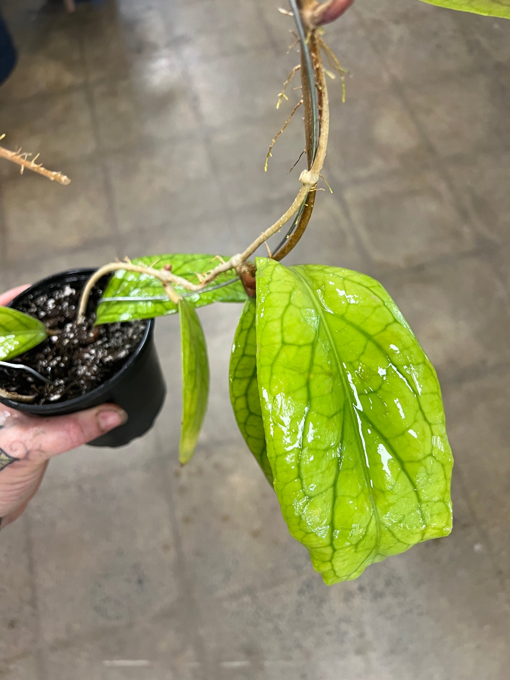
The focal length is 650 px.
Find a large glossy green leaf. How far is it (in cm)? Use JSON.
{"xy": [349, 419], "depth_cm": 36.0}
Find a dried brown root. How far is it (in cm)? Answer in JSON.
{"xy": [280, 132], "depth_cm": 31.9}
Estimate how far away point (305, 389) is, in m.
0.341
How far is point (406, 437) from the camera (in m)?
0.354
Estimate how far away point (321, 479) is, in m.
0.339
